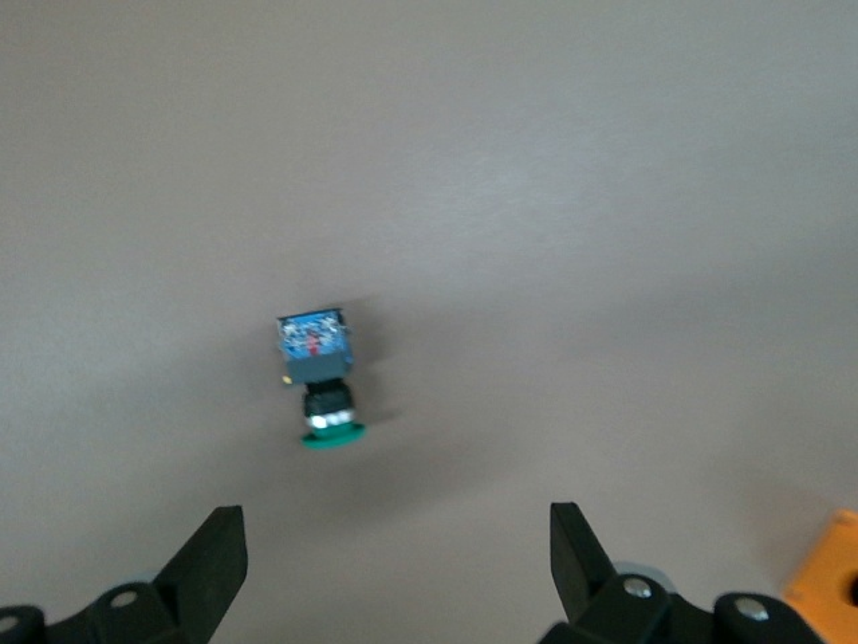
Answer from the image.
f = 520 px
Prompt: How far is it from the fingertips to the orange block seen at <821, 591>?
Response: About 31.0 cm straight-line.

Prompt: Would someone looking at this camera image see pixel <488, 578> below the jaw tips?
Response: Yes.

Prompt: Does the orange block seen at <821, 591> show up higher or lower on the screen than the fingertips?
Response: The orange block seen at <821, 591> is lower in the image.

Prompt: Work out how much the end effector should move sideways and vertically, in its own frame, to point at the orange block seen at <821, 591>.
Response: Go 25.1 cm right and 12.1 cm down.

